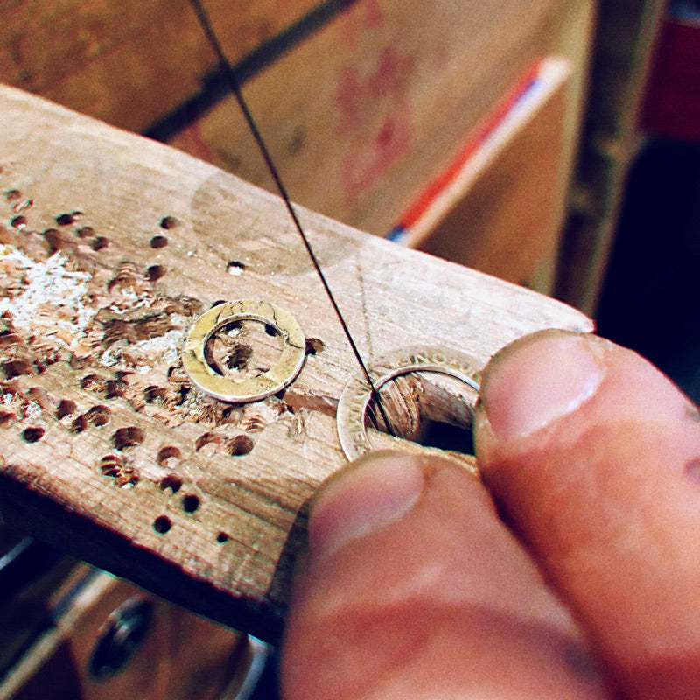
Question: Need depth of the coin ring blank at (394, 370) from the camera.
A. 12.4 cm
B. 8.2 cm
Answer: A. 12.4 cm

